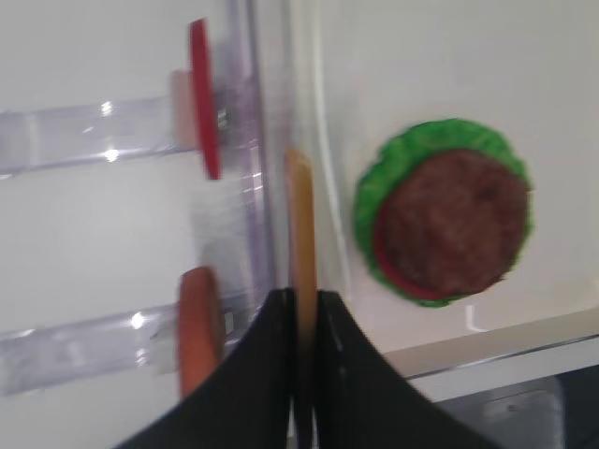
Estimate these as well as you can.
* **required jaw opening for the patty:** 86 millimetres.
